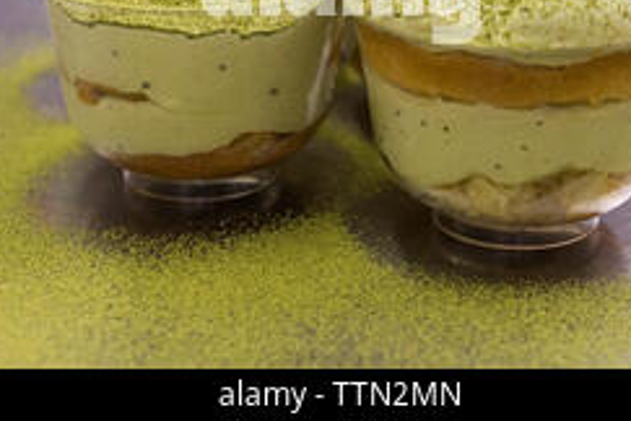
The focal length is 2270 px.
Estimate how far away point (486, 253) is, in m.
0.576
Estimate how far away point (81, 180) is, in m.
0.623
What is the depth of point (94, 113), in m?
0.592
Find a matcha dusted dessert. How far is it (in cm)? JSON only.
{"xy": [533, 84], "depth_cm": 54.8}
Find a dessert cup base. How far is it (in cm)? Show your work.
Location: (515, 232)
Edge pixels: (434, 224), (590, 235)
Span in pixels = √((590 − 434)² + (235 − 224)²) = 156 px
True span ≈ 4.0 cm
Distance from the camera = focal length × true span ÷ span in pixels = 2270 × 4.0 ÷ 156 = 58.2 cm
